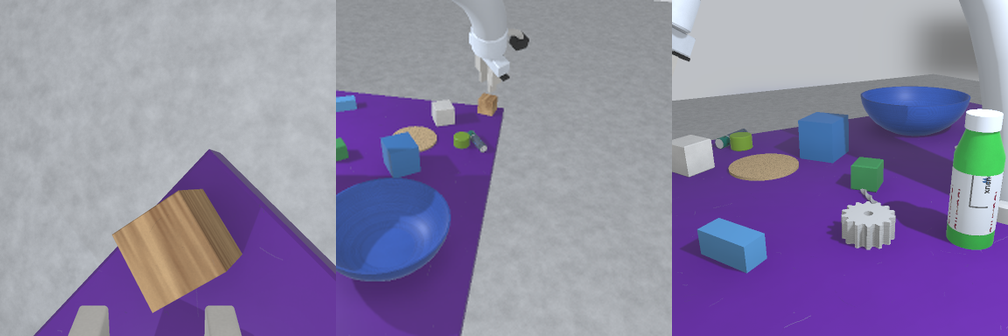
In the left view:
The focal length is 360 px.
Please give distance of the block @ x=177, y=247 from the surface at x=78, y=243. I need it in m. ~0.940 m
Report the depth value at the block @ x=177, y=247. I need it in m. ~0.150 m
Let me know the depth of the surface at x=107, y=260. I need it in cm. ~20.6 cm
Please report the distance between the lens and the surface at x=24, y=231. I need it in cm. ~110.8 cm
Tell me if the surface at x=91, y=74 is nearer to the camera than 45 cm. no
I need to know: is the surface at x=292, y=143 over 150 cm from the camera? no
